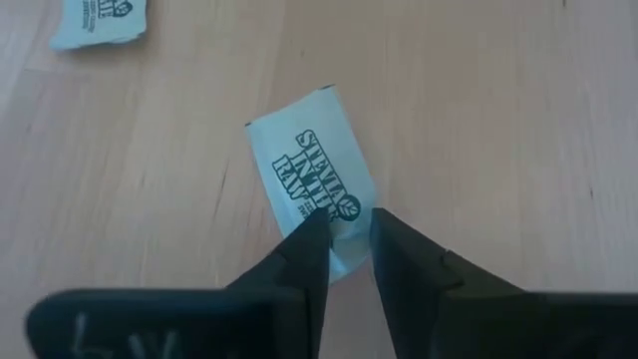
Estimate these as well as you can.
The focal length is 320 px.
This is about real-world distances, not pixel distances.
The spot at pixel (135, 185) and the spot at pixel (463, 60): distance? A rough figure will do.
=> They're about 12 cm apart.
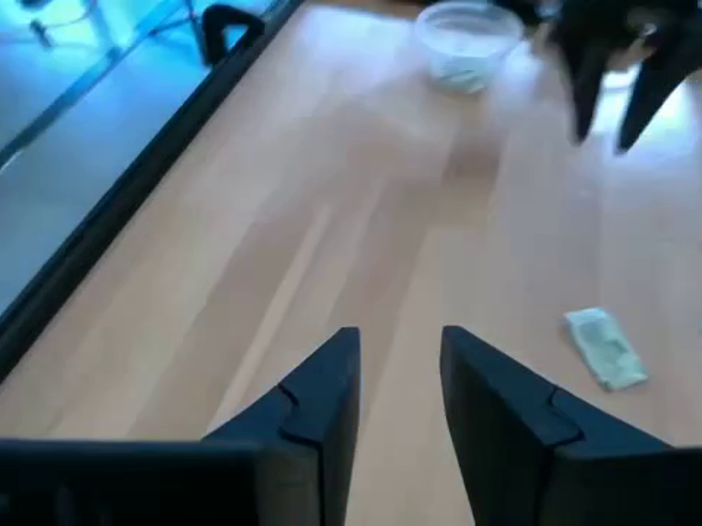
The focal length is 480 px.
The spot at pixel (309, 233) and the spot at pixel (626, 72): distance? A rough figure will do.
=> They're about 43 cm apart.
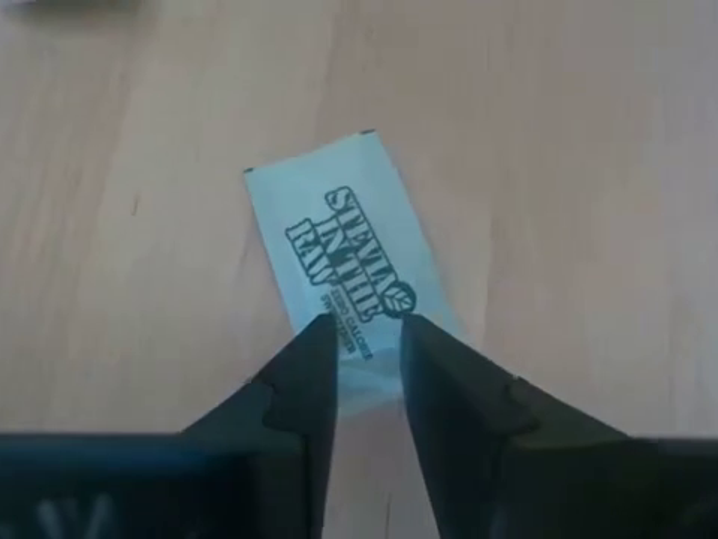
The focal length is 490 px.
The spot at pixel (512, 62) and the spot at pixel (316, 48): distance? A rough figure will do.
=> They're about 5 cm apart.
